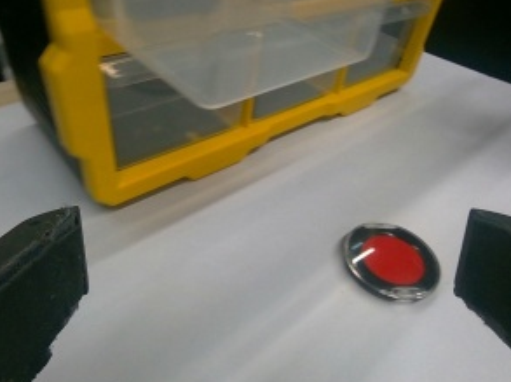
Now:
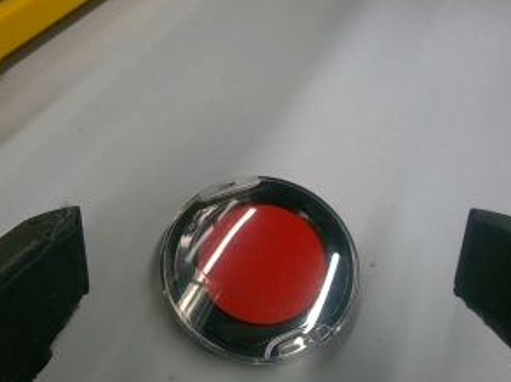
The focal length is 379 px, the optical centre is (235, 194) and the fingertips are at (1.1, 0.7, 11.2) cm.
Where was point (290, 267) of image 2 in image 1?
[405, 265]
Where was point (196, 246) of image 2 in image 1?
[360, 244]
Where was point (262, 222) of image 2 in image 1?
[394, 244]
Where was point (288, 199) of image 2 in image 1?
[409, 239]
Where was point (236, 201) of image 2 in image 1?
[382, 232]
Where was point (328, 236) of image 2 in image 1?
[426, 259]
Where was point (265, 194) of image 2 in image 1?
[398, 234]
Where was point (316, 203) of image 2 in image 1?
[423, 245]
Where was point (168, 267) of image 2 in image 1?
[347, 248]
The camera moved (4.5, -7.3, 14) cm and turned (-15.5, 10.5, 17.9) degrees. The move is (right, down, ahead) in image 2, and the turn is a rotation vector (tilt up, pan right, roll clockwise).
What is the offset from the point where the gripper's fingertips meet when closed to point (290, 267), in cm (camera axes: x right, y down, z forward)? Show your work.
Match in image 1: (405, 265)
Lens distortion: small
Without the rotation = (405, 265) rotated by (15.5, -10.5, -17.9) degrees = (325, 120)
Parallax in y = 120 - 267 = -147 px
Pixels from centre = 120 - 194 = -74 px
Depth = (focal length * move down - pixels from centre * move ahead) / parallax = (379 * (-7.3) - (-74) * 14) / (-147) = (-2766.7 - (-1036)) / (-147) = -1730.7 / (-147) = 11.8 cm
Right of the camera = (x - centre x) * depth / focal length = (290 - 235) * 11.8 / 379 = 1.7 cm
Down from the camera = (y - centre y) * depth / focal length = (267 - 194) * 11.8 / 379 = 2.3 cm
Offset = (right, down, depth) - fingertips = (1.7, 2.3, 11.8) - (1.1, 0.7, 11.2) = (0.6, 1.6, 0.6) cm
Between the fingers? maybe
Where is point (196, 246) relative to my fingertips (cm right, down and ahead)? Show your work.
Match in image 1: (360, 244)
Lens distortion: small
Without the rotation = (360, 244) rotated by (15.5, -10.5, -17.9) degrees = (282, 113)
Parallax in y = 113 - 246 = -133 px
Pixels from centre = 113 - 194 = -81 px
Depth = (focal length * move down - pixels from centre * move ahead) / parallax = (379 * (-7.3) - (-81) * 14) / (-133) = (-2766.7 - (-1134)) / (-133) = -1632.7 / (-133) = 12.3 cm
Right of the camera = (x - centre x) * depth / focal length = (196 - 235) * 12.3 / 379 = -1.3 cm
Down from the camera = (y - centre y) * depth / focal length = (246 - 194) * 12.3 / 379 = 1.7 cm
Offset = (right, down, depth) - fingertips = (-1.3, 1.7, 12.3) - (1.1, 0.7, 11.2) = (-2.4, 1.0, 1.1) cm
Between the fingers? maybe
